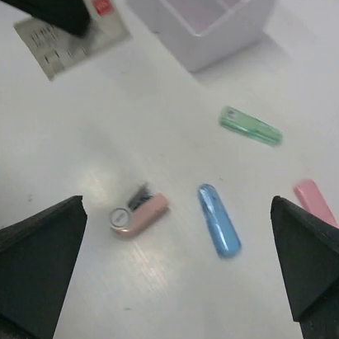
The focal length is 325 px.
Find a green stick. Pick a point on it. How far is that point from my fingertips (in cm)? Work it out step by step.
Where the fingertips would meet: at (176, 205), depth ≈ 14.9 cm
Green stick: at (249, 126), depth ≈ 42.6 cm
Forward = object depth − fingertip depth = 42.6 − 14.9 = 27.7 cm
Right of the fingertips ≈ 8.5 cm
Down from the fingertips ≈ -6.7 cm
Straight-line distance = √(forward² + right² + down²) = √(27.7² + 8.5² + (-6.7)²) = 29.7 cm
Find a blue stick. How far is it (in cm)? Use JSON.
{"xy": [218, 219], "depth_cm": 36.1}
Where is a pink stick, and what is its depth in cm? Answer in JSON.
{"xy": [317, 202], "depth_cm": 38.5}
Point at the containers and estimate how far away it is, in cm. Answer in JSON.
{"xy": [239, 38], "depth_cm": 46.8}
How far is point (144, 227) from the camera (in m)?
0.361
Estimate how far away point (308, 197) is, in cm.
38.8
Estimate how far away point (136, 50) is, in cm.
48.0
